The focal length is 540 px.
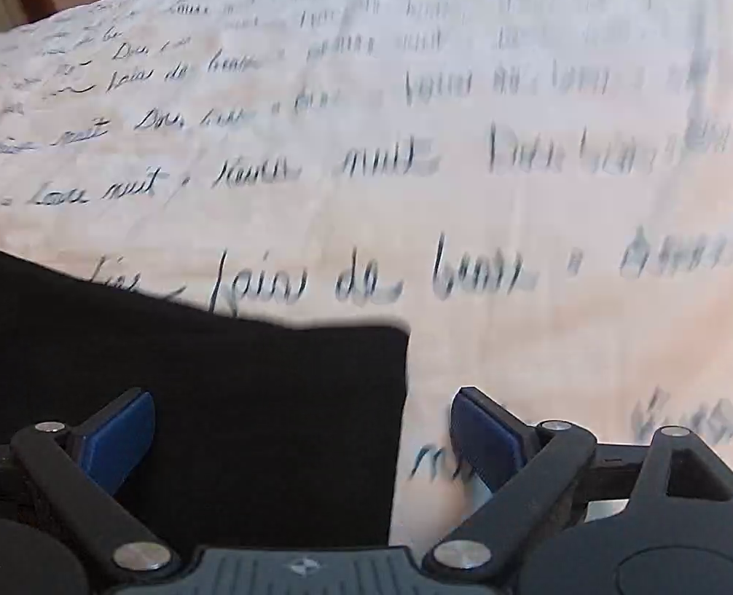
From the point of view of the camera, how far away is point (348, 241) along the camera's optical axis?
208mm

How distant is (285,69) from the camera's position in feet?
1.043

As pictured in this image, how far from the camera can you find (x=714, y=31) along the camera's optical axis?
300mm

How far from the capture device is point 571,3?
0.343m

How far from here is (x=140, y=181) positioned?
25.8 centimetres

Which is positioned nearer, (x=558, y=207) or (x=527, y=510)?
(x=527, y=510)

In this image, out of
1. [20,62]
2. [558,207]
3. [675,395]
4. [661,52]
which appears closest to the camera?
[675,395]

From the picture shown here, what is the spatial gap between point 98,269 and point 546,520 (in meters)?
0.209

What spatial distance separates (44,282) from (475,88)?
0.234m

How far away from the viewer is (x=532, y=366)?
164mm

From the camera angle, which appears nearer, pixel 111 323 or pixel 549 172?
pixel 111 323

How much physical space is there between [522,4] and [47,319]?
366mm

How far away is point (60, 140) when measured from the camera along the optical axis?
310 millimetres

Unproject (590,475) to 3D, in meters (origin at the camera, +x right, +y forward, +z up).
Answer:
(0.041, 0.089, -0.032)

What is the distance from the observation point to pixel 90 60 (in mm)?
403

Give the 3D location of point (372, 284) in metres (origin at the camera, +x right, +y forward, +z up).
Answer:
(0.002, 0.193, 0.005)

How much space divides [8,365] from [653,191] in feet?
0.893

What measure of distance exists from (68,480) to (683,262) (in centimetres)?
20.2

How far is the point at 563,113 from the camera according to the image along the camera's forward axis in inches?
9.74

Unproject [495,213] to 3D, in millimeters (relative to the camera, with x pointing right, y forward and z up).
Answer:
(51, 209, 33)

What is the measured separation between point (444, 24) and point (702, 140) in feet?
0.630

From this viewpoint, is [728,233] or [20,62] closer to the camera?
[728,233]

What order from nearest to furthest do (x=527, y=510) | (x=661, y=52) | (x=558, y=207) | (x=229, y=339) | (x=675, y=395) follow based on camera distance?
(x=527, y=510)
(x=675, y=395)
(x=229, y=339)
(x=558, y=207)
(x=661, y=52)
